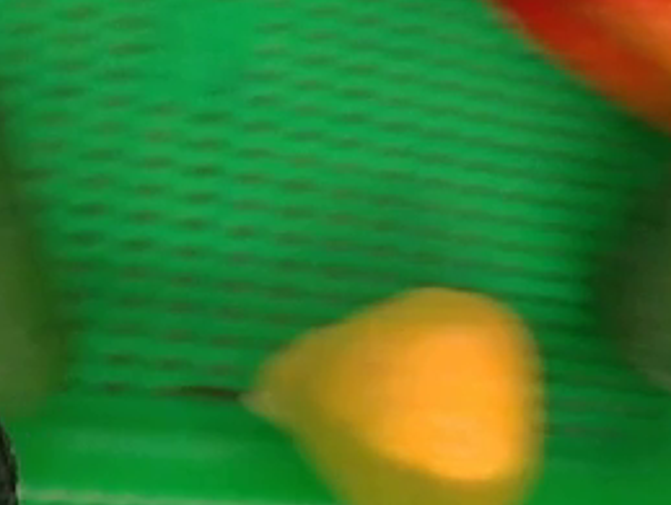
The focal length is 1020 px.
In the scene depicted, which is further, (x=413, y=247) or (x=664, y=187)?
(x=413, y=247)

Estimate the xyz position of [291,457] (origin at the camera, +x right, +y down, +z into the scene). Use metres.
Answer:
(-0.009, 0.047, 0.247)

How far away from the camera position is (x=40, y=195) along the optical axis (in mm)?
246

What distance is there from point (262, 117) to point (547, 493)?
0.389 feet

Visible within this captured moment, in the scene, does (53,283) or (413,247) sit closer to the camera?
(53,283)

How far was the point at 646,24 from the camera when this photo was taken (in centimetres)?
24.1

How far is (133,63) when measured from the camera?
0.826ft

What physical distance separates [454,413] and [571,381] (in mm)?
76

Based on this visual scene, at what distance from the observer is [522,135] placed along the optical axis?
0.902 feet

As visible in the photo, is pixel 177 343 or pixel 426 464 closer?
pixel 426 464

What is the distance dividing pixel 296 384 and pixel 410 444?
0.033 metres

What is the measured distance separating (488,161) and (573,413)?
0.071m

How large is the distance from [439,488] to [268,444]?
0.175 ft

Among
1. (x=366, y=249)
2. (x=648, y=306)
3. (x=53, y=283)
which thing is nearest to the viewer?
(x=53, y=283)

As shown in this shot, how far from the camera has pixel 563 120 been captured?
0.911 feet

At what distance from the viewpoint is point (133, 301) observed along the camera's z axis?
0.819ft

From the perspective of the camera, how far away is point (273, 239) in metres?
0.258

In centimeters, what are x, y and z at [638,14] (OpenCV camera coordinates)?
(7.5, -5.9, 24.0)

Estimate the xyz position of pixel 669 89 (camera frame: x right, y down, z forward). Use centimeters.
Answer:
(8.6, -4.1, 25.1)

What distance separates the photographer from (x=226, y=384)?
0.252 metres

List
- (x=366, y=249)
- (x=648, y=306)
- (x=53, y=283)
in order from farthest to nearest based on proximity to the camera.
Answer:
(x=366, y=249)
(x=648, y=306)
(x=53, y=283)

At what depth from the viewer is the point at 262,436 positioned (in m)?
0.251
